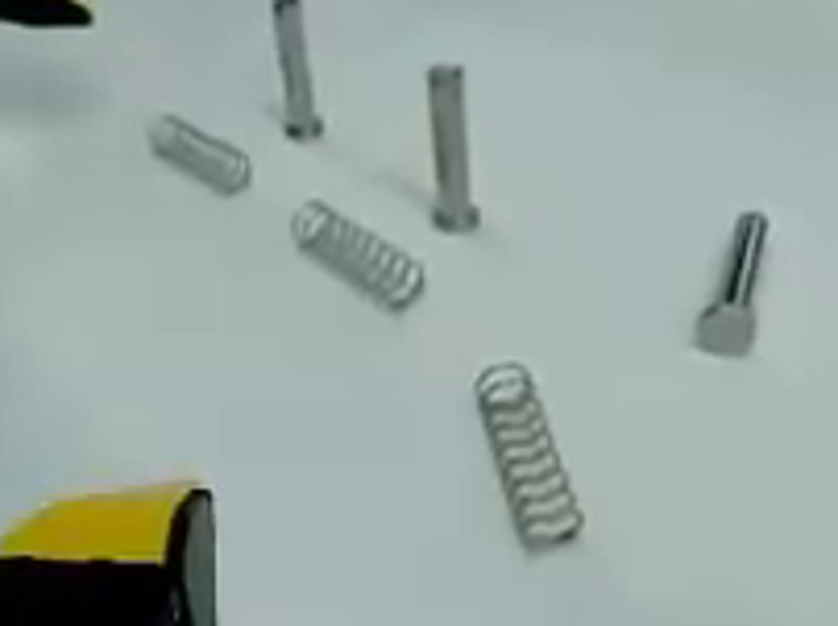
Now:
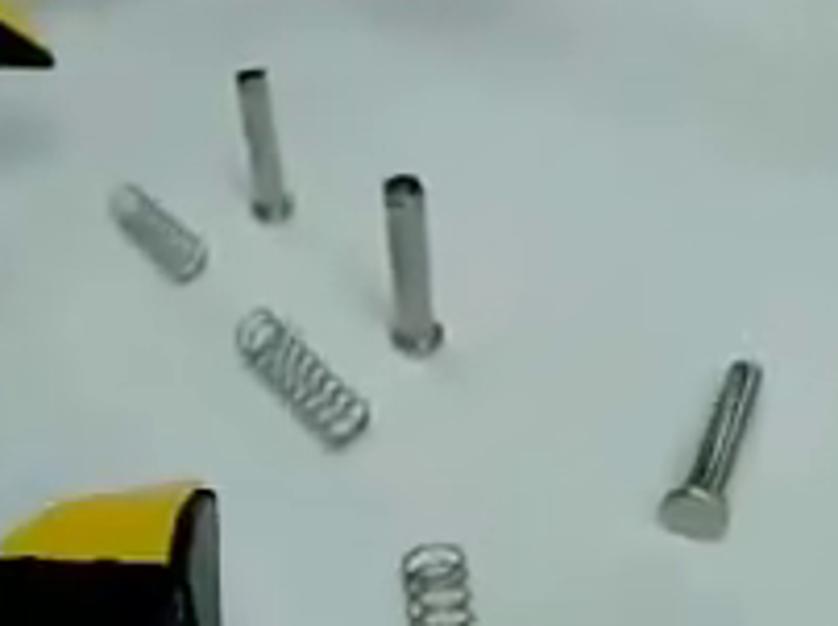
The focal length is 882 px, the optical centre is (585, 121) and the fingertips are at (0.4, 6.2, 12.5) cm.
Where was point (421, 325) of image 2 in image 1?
[460, 207]
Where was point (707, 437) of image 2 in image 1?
[731, 266]
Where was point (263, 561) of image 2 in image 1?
[328, 433]
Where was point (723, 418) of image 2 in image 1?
[745, 251]
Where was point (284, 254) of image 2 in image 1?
[322, 164]
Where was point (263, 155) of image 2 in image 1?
[296, 80]
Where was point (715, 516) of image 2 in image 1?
[744, 330]
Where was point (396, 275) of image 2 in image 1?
[438, 163]
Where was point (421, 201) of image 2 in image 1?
[460, 93]
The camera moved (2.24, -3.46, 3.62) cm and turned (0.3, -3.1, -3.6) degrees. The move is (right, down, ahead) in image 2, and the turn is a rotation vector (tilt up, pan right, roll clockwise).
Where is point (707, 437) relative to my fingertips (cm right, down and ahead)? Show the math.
In image 1: (731, 266)
Lens distortion: too large to triangulate
Estimated depth ≈ 22.7 cm
Right of the camera ≈ 3.3 cm
Down from the camera ≈ 8.6 cm
Offset = (right, down, depth) − fingertips = (3.3, 8.6, 22.7) − (0.4, 6.2, 12.5) = (2.9, 2.4, 10.2) cm
Is that point where the fingertips would close? no
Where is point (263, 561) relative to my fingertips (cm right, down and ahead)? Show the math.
In image 1: (328, 433)
Lens distortion: too large to triangulate
Estimated depth ≈ 18.8 cm
Right of the camera ≈ -8.0 cm
Down from the camera ≈ 10.9 cm
Offset = (right, down, depth) − fingertips = (-8.0, 10.9, 18.8) − (0.4, 6.2, 12.5) = (-8.4, 4.7, 6.3) cm
Is that point where the fingertips would close? no
